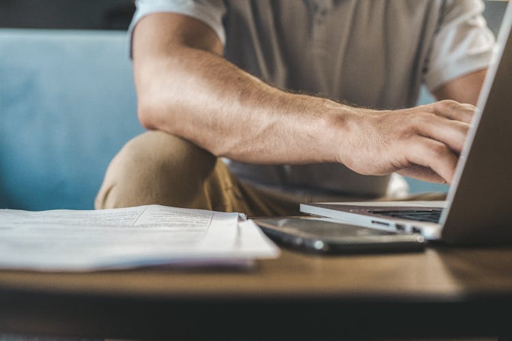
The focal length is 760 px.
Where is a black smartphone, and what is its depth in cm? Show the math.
Location: (336, 236)
Edges: (254, 220), (424, 246)
Apparent span = √((424 − 254)² + (246 − 220)²) = 172 px
Physical span ≈ 13.5 cm
Depth = focal length × physical span / apparent span = 760 × 13.5 / 172 = 59.7 cm
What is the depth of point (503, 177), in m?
0.601
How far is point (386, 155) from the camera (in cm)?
74.0
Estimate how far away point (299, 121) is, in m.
0.877
